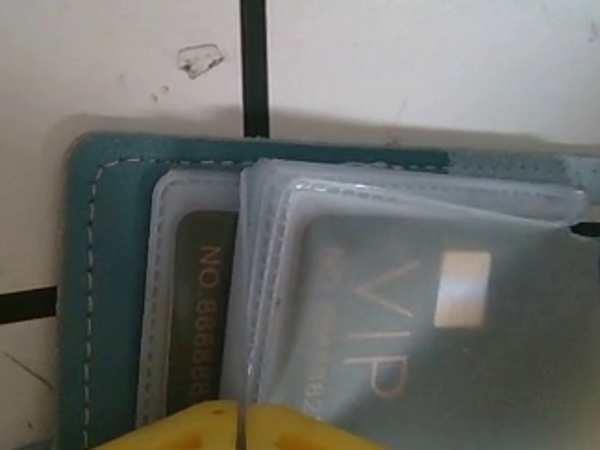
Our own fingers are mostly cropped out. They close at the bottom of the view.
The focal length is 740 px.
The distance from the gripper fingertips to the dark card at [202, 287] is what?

2.0 cm

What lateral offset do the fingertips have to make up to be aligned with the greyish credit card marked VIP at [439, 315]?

2.7 cm to the right

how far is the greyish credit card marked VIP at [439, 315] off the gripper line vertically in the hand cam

1.0 cm up

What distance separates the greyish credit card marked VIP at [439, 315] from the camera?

10.0 cm

